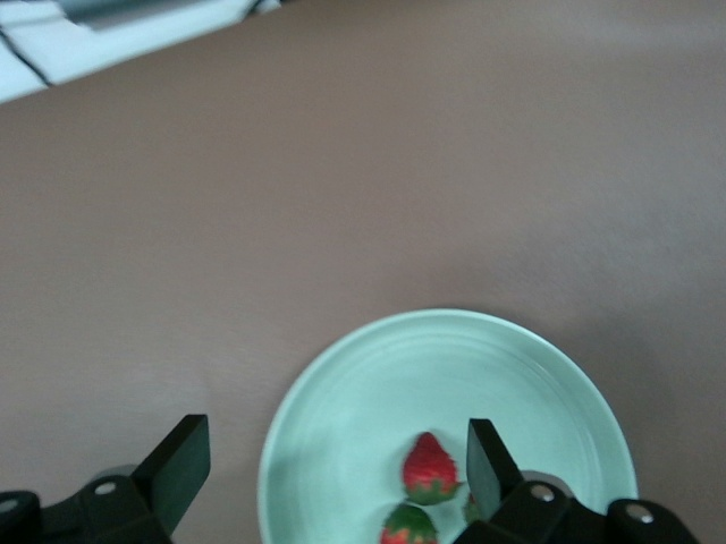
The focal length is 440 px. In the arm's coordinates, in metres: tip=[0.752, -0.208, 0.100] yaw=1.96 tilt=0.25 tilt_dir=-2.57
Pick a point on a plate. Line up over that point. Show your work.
Plate: at (342, 398)
Where the gripper would land: (357, 407)
Offset right in the image: about -0.009 m
Offset up in the image: about 0.005 m
Image right, in the arm's axes = (cos(yaw), sin(yaw)) = (cos(1.96), sin(1.96)) = (-0.379, 0.925)
Image up, in the arm's axes = (-sin(yaw), cos(yaw)) = (-0.925, -0.379)
Move = offset right * image right + offset up * image up = -0.009 * (-0.379, 0.925) + 0.005 * (-0.925, -0.379) = (-0.001, -0.010) m
New position = tip + move = (0.752, -0.208) + (-0.001, -0.010) = (0.751, -0.218) m
Distance to move = sqrt((-0.001)^2 + (-0.010)^2) = 0.010 m
Lined up already (within 0.02 m)? 0.010 < 0.02, so yes
